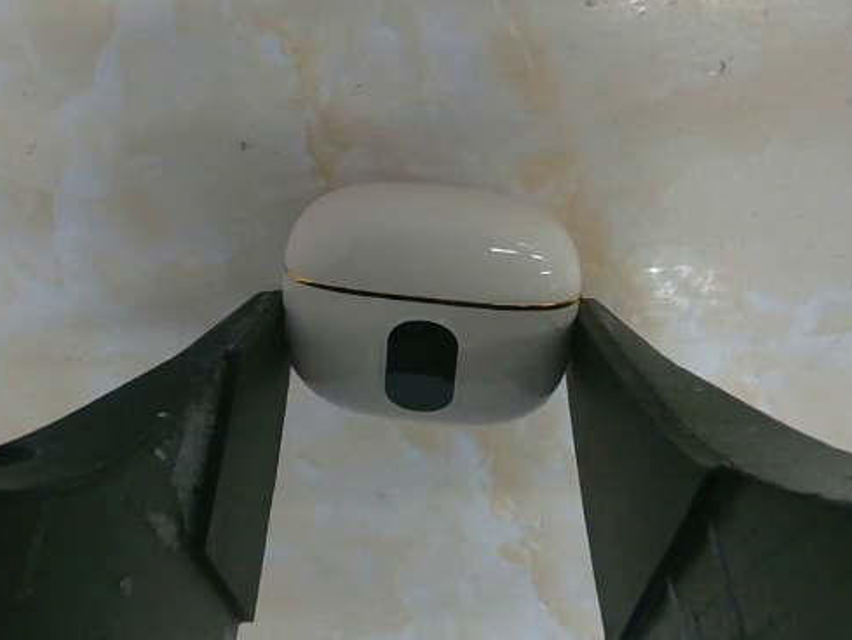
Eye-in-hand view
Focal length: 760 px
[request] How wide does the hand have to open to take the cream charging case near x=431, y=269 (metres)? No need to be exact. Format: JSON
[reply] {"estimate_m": 0.05}
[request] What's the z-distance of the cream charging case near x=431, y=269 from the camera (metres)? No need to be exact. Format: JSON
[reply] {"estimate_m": 0.12}
